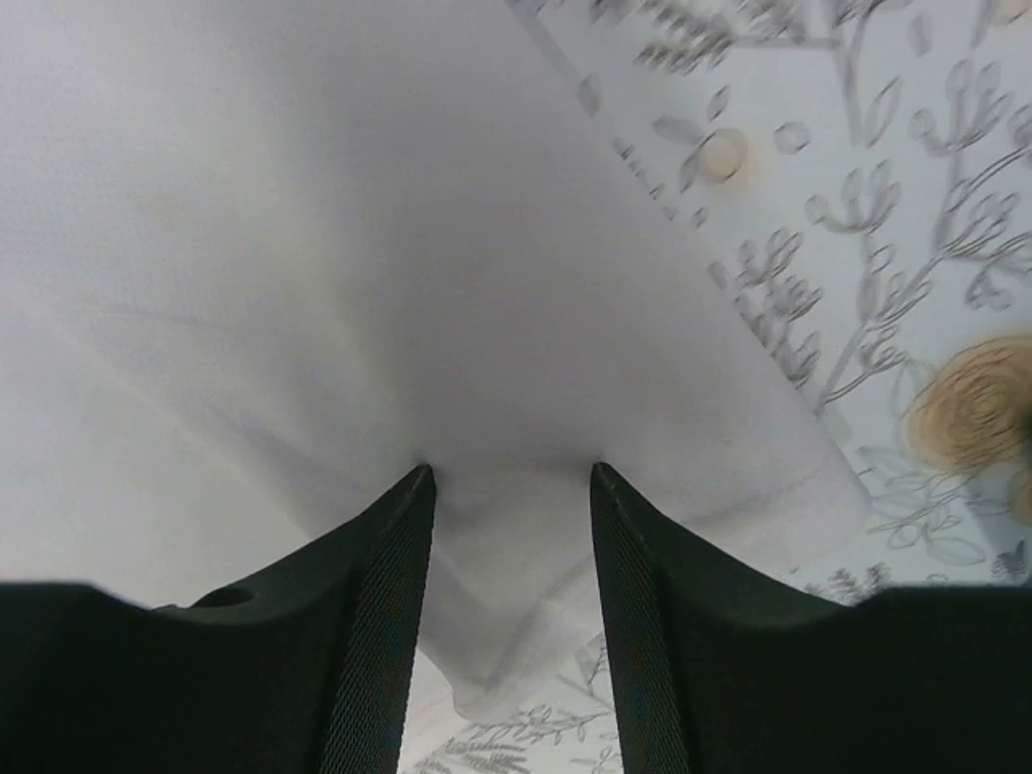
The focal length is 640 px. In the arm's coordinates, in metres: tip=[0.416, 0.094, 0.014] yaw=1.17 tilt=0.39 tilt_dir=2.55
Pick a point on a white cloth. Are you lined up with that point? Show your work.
White cloth: pixel (324, 242)
Spot straight below the gripper: (509, 465)
Offset right in the picture ≈ -0.036 m
Offset up in the picture ≈ 0.054 m
Picture right, in the arm's axes = (cos(yaw), sin(yaw)) = (cos(1.17), sin(1.17)) = (0.390, 0.921)
Picture up, in the arm's axes = (-sin(yaw), cos(yaw)) = (-0.921, 0.390)
Move = offset right × picture right + offset up × picture up = -0.036 × (0.390, 0.921) + 0.054 × (-0.921, 0.390) = (-0.064, -0.012) m
Target = tip + move = (0.416, 0.094) + (-0.064, -0.012) = (0.352, 0.082) m
Length of the move = √((-0.064)² + (-0.012)²) = 0.065 m
Lined up (within 0.02 m)? 0.065 ≥ 0.02, so no
